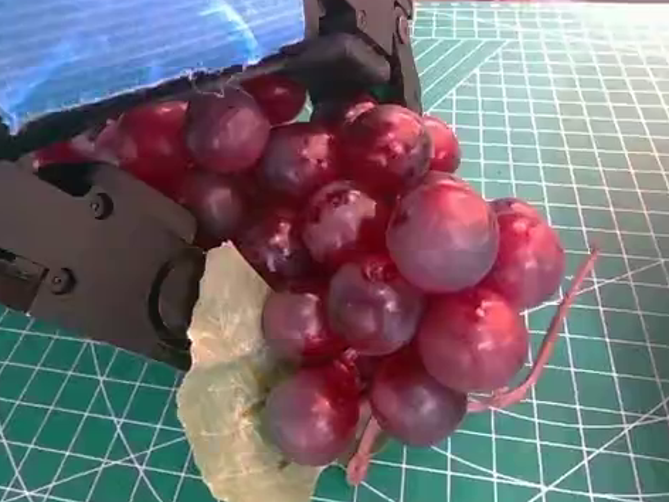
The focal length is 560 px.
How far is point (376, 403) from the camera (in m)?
0.096
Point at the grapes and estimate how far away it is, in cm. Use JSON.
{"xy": [367, 289], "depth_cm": 9.5}
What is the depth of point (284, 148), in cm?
11.1
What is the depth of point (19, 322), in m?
0.158
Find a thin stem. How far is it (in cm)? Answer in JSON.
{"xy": [557, 324], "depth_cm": 14.5}
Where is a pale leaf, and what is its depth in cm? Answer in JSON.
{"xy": [228, 407], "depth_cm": 9.7}
